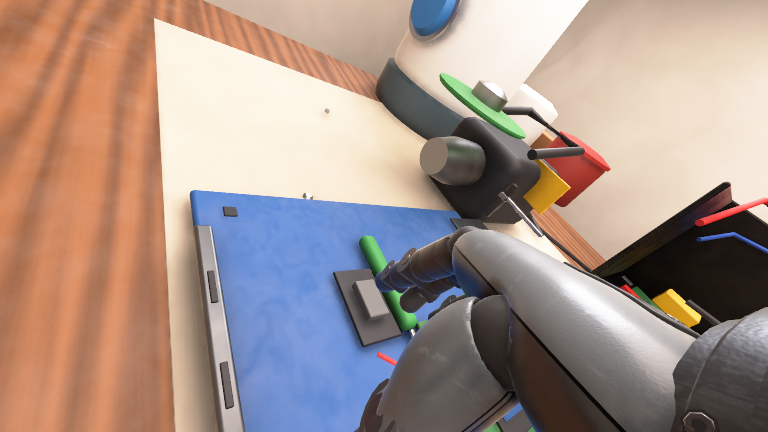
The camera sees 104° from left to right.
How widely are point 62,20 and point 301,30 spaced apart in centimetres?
147.9

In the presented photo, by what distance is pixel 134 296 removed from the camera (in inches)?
11.27

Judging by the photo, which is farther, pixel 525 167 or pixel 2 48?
pixel 525 167

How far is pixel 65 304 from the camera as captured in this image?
0.256 meters

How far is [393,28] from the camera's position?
79.11 inches

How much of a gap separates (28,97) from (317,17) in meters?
1.719

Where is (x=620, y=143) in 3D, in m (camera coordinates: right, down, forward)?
(1.381, -0.423, 1.776)

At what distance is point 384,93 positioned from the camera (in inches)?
43.00

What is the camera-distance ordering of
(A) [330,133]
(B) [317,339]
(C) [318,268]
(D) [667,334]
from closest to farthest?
(D) [667,334] < (B) [317,339] < (C) [318,268] < (A) [330,133]

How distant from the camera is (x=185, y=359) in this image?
270 millimetres

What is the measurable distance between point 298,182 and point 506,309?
0.493 meters

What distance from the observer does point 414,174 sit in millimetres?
813

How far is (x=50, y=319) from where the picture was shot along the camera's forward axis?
9.64 inches

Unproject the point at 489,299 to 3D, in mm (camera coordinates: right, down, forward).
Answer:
(30, 24, 86)

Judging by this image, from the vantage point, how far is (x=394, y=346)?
0.367 metres

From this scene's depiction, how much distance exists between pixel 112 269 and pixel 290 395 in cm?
20.9

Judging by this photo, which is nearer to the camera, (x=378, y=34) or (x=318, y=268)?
(x=318, y=268)

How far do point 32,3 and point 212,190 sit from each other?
478 millimetres

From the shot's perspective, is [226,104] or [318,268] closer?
[318,268]

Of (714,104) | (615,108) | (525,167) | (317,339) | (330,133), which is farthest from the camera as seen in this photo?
(615,108)

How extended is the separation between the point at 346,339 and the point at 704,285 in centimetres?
125.8

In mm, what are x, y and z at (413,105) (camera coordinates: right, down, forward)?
(100, -373, 1028)

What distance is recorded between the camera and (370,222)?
0.519m
